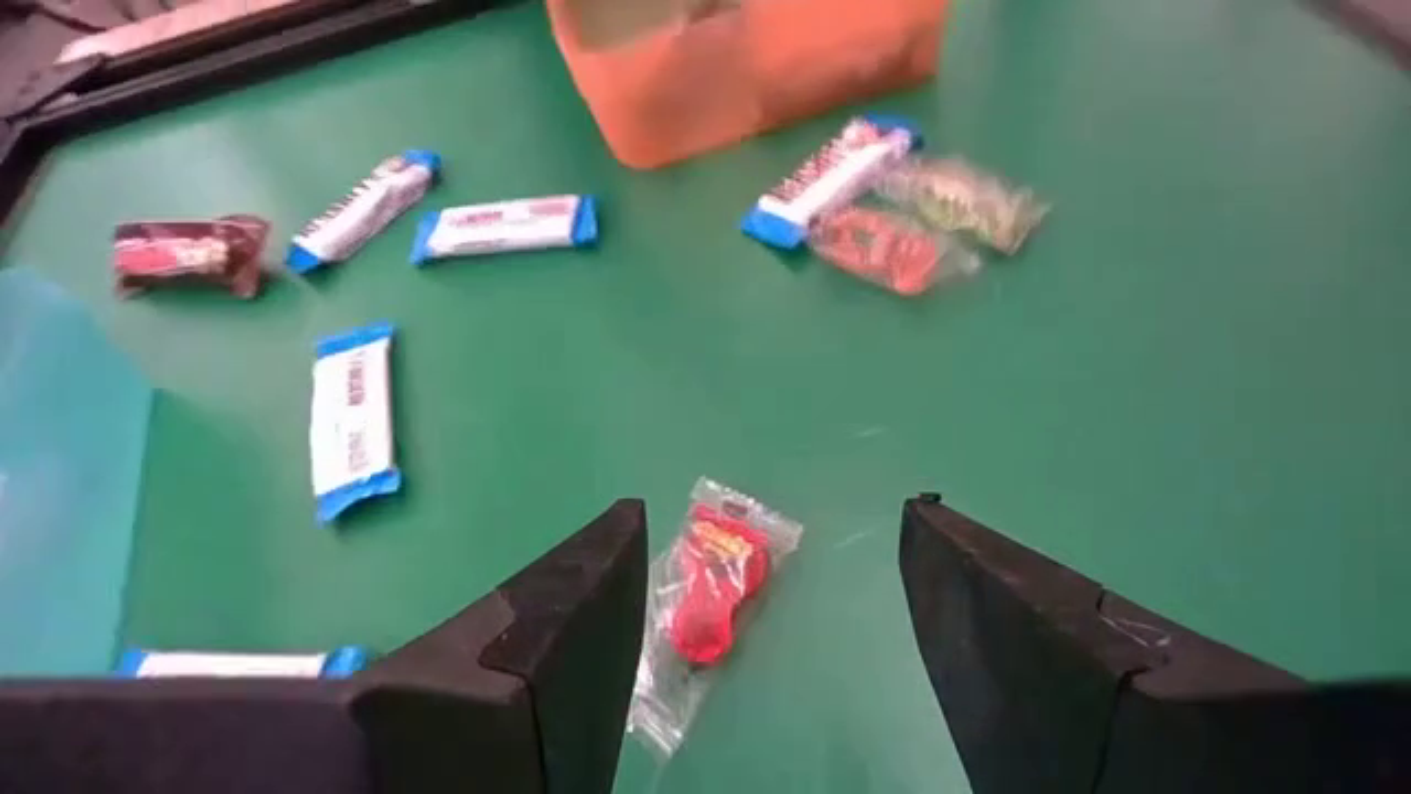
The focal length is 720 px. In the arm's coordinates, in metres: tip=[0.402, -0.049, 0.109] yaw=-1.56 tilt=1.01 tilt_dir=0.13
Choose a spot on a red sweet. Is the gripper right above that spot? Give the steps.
Red sweet: pixel (711, 585)
Going straight down, the gripper lands at: (826, 715)
Offset right in the image ≈ -0.031 m
Offset up in the image ≈ 0.035 m
Image right, in the arm's axes = (cos(yaw), sin(yaw)) = (cos(-1.56), sin(-1.56)) = (0.011, -1.000)
Image up, in the arm's axes = (-sin(yaw), cos(yaw)) = (1.000, 0.011)
Move = offset right × image right + offset up × image up = -0.031 × (0.011, -1.000) + 0.035 × (1.000, 0.011) = (0.035, 0.031) m
New position = tip + move = (0.402, -0.049) + (0.035, 0.031) = (0.437, -0.018) m
Length of the move = √(0.035² + 0.031²) = 0.047 m
Lined up (within 0.02 m)? 0.047 ≥ 0.02, so no
